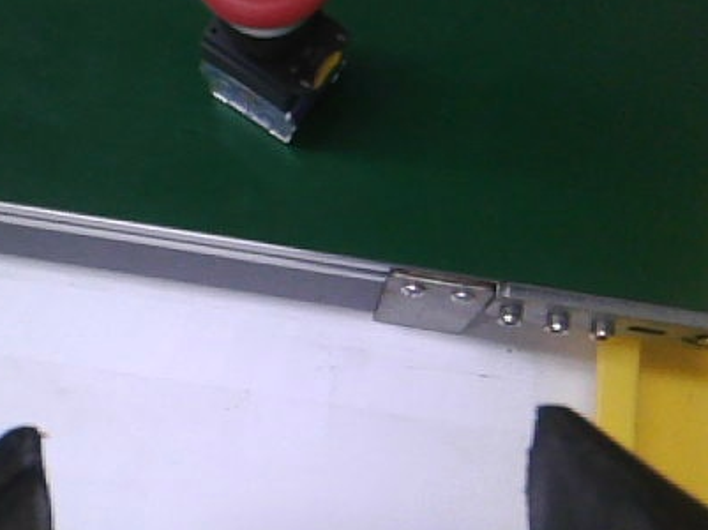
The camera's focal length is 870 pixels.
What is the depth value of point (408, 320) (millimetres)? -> Point (408, 320) sits about 328 mm away.
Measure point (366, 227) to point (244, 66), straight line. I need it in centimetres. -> 6.3 cm or so.
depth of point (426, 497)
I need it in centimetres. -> Looks like 32.4 cm.
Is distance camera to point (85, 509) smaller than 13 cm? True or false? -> False.
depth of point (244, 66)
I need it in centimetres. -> The camera is 25.6 cm from point (244, 66).
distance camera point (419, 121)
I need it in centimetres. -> Point (419, 121) sits about 28.8 cm away.
